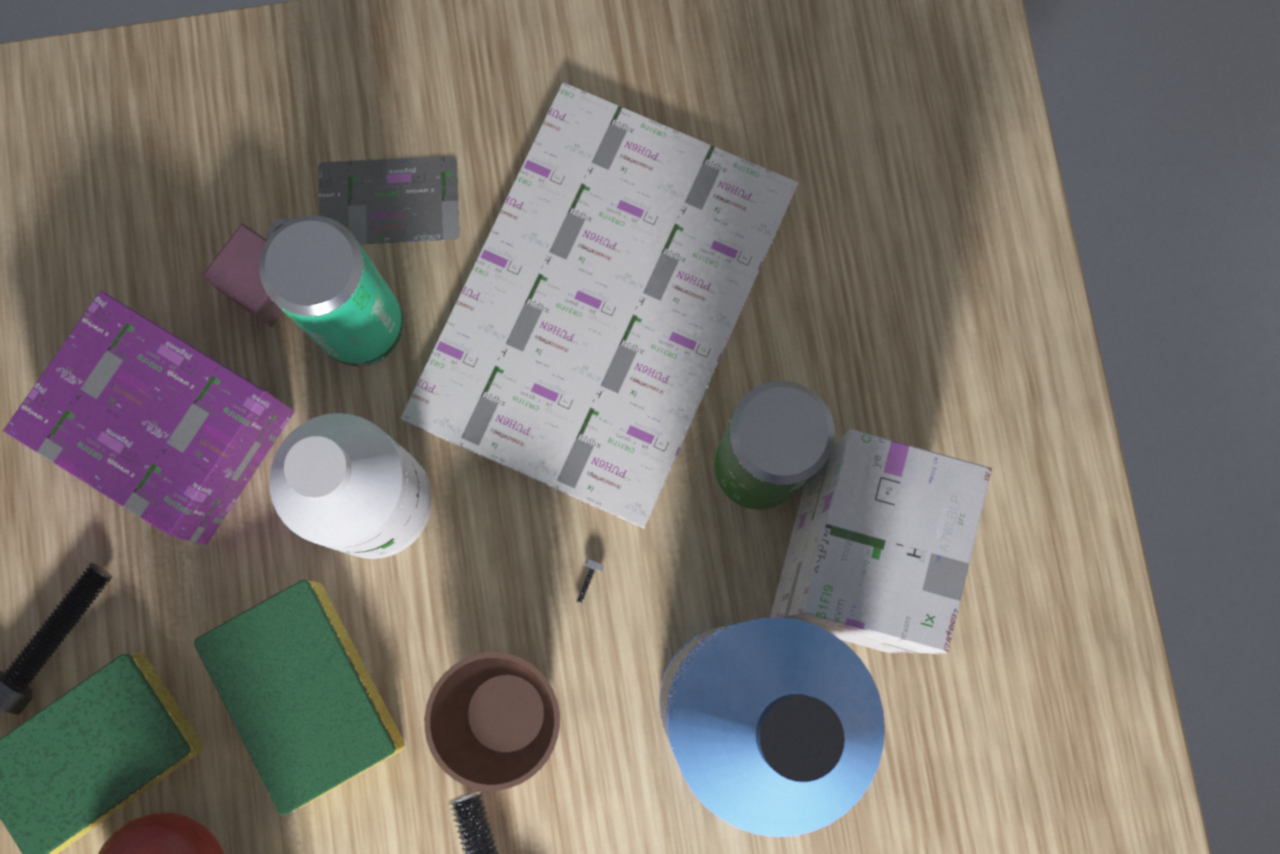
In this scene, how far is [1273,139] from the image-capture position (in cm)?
167.1

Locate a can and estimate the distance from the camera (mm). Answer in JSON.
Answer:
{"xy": [773, 444], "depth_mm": 665}

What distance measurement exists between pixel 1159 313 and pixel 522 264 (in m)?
1.089

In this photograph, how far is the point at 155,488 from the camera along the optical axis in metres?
0.727

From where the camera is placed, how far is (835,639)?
21.62 inches

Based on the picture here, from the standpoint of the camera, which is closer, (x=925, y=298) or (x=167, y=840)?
(x=167, y=840)

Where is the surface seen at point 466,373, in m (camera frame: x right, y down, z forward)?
(-0.104, -0.032, 0.796)

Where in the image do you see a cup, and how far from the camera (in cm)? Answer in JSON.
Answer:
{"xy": [492, 721], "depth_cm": 76.9}

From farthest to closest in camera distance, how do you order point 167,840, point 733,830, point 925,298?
point 925,298 → point 733,830 → point 167,840

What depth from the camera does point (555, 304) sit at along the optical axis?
80.3 centimetres

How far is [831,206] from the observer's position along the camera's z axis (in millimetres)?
825

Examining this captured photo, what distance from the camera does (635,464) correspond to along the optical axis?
78.8cm

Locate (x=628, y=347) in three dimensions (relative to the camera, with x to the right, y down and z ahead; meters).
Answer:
(-0.007, -0.048, 0.799)

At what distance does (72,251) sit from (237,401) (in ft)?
0.581

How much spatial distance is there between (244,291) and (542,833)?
1.170ft

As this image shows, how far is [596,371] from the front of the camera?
31.37 inches

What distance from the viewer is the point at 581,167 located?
0.818 m

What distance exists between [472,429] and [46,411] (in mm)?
235

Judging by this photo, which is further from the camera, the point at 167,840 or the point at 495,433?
the point at 495,433
